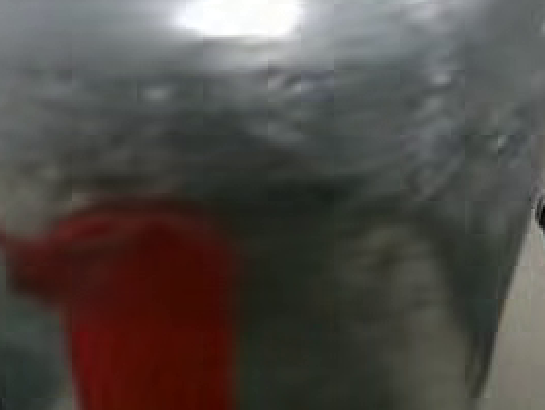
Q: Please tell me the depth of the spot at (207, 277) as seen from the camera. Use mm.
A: 60mm
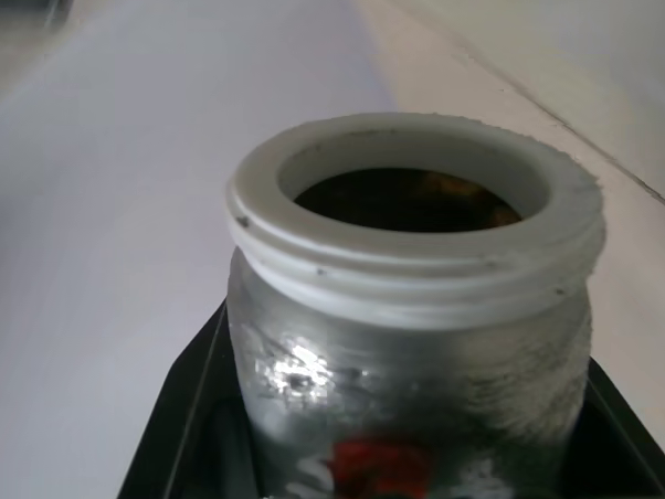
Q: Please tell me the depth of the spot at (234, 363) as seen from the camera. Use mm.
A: 64mm
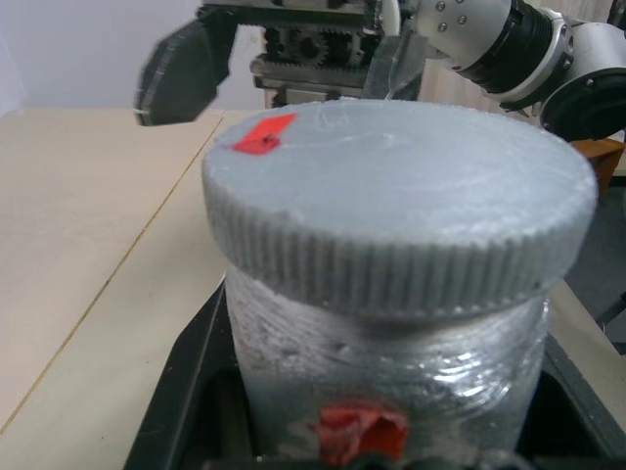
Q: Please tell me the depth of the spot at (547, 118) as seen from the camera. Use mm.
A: 258mm
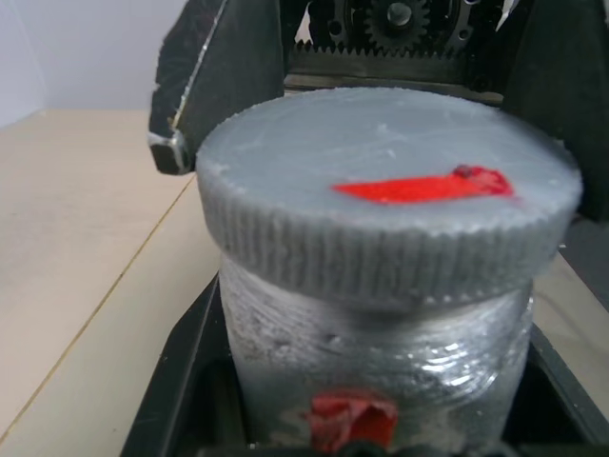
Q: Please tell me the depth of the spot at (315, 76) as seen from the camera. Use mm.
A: 100mm
